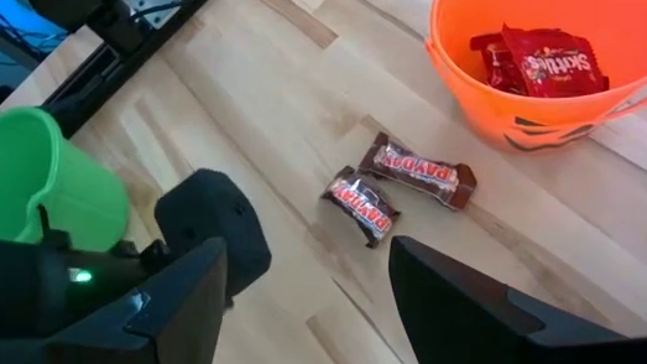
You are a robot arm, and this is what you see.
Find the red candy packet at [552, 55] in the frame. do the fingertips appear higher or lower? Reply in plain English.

The fingertips are lower in the frame.

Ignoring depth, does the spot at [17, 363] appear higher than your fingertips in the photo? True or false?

False.

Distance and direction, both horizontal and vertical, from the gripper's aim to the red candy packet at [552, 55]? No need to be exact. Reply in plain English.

Slide 197 mm right and 46 mm up.

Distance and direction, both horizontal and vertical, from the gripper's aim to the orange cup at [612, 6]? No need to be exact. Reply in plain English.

Slide 226 mm right and 79 mm up.

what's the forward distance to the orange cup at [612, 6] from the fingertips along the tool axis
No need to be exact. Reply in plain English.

Looks like 218 mm.

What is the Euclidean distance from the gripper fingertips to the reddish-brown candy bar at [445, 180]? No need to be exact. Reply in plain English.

I estimate 250 mm.

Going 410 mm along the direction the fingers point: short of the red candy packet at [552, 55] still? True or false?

false

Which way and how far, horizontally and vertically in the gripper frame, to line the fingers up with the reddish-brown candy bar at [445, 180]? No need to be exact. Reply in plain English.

It's 122 mm right and 50 mm down.

